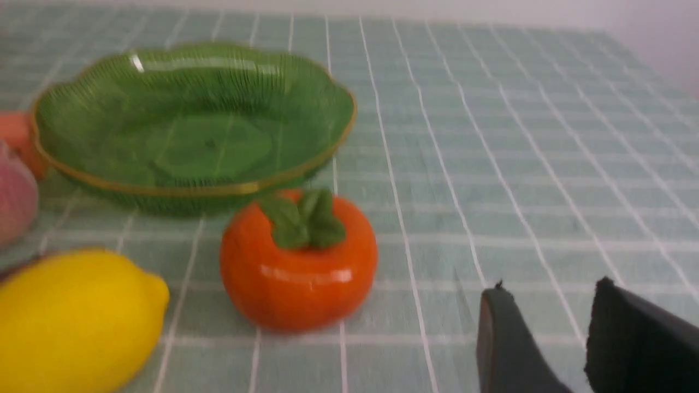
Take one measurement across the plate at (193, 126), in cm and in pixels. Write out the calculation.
True size: about 23.5 cm
Opposite edges: (36, 145), (356, 111)
Size in the image = sqrt((356 - 36)^2 + (145 - 111)^2) = 322 px
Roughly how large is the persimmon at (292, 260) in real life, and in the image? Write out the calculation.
True size: about 8.5 cm
Opposite edges: (220, 260), (377, 260)
Size in the image = 377 - 220 = 157 px
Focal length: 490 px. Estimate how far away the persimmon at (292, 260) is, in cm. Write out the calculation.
Depth = focal length * true size / size in the image = 490 * 8.5 / 157 = 26.5 cm
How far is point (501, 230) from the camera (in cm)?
37.0
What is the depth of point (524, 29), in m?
0.732
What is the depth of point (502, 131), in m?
0.489
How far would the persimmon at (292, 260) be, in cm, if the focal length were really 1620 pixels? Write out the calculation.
Depth = focal length * true size / size in the image = 1620 * 8.5 / 157 = 87.7 cm
